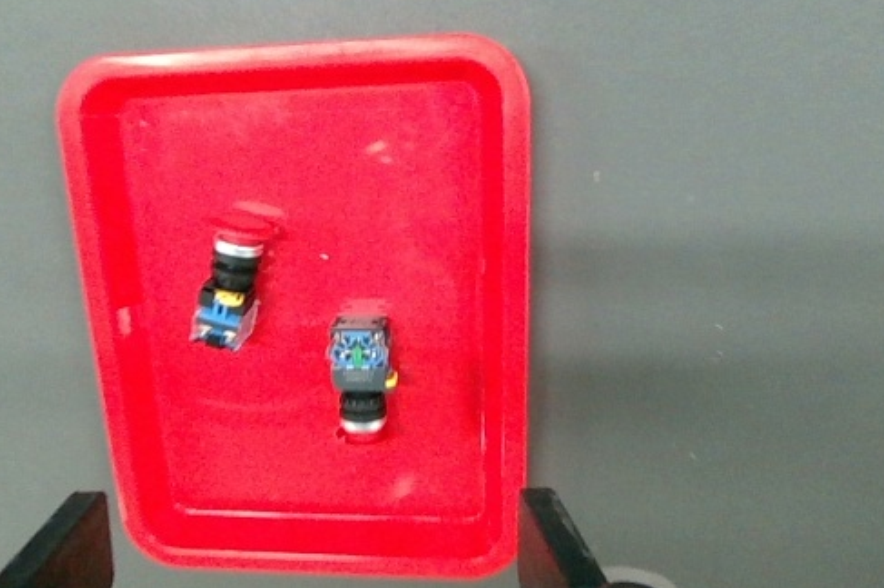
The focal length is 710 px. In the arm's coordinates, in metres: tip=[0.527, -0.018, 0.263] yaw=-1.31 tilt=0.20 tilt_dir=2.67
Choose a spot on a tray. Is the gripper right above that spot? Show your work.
Tray: pixel (302, 545)
Going straight down, the gripper lands at: (404, 266)
Gap right in the picture ~ -0.070 m
Gap up in the picture ~ -0.193 m
Picture right, in the arm's axes = (cos(yaw), sin(yaw)) = (cos(-1.31), sin(-1.31)) = (0.258, -0.966)
Picture up, in the arm's axes = (-sin(yaw), cos(yaw)) = (0.966, 0.258)
Move = gap right * picture right + gap up * picture up = -0.070 * (0.258, -0.966) + (-0.193) * (0.966, 0.258) = (-0.204, 0.018) m
New position = tip + move = (0.527, -0.018) + (-0.204, 0.018) = (0.323, 0.000) m
Length of the move = sqrt((-0.204)**2 + 0.018**2) = 0.205 m
Lined up (within 0.02 m)? 0.205 >= 0.02, so no
